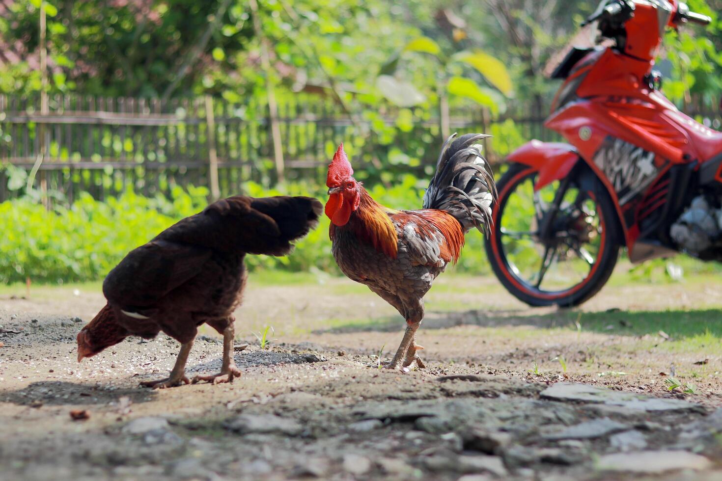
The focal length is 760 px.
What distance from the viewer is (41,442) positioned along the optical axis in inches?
103

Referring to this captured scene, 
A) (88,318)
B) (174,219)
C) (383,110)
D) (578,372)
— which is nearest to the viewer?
(578,372)

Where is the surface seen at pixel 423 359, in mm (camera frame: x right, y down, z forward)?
(410, 777, 4996)

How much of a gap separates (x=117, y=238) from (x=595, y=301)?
17.0 ft

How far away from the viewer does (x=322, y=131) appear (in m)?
11.3

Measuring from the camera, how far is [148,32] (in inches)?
474

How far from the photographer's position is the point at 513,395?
3.38 m

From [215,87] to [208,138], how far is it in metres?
2.18

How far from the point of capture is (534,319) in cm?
648

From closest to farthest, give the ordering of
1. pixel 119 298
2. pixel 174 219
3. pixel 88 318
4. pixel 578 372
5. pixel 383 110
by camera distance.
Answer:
pixel 119 298 → pixel 578 372 → pixel 88 318 → pixel 174 219 → pixel 383 110

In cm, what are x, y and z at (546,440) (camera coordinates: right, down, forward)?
(66, 71, 272)

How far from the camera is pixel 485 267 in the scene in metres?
9.53

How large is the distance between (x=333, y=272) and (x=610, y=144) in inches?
158

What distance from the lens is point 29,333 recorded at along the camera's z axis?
4980 millimetres

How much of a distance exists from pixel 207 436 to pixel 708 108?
940cm

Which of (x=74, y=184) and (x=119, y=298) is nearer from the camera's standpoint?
(x=119, y=298)

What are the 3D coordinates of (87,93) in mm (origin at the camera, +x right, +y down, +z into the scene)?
(-4233, -2267, 11797)

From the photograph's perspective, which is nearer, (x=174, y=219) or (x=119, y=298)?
(x=119, y=298)

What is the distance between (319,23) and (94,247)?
560 centimetres

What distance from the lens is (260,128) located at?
11125 mm

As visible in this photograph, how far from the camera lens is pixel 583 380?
4.14 m

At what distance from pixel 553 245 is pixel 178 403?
4.31 metres

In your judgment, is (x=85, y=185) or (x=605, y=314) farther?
(x=85, y=185)
